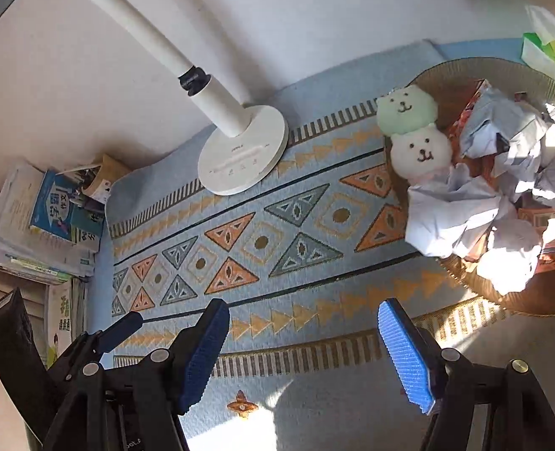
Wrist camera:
15 centimetres: is the mat at [257, 231] farther than that from the camera? (Y/N)

Y

For this image, determine the depth of the spot at [337, 391]. (Unit: cm) No need to be exact. Spell it out.

twenty-one centimetres

For this image, determine the depth of the basket at [459, 273]. (Unit: cm) No need to be exact. Spell it out.

fourteen centimetres

Tell me if the green bear at [406, 109] is farther away than the spot at [404, 372]. (Y/N)

Y

How far back from the lens is the spot at [92, 202]? (Unit: cm) No need to be exact. Spell it out.

forty-eight centimetres

I'm trying to tell which is farther from the camera, the spot at [375, 85] or the spot at [273, 405].

the spot at [375, 85]

Report the depth value at the spot at [202, 381]. (Unit: cm) No need to be exact. Spell it out.

eight centimetres

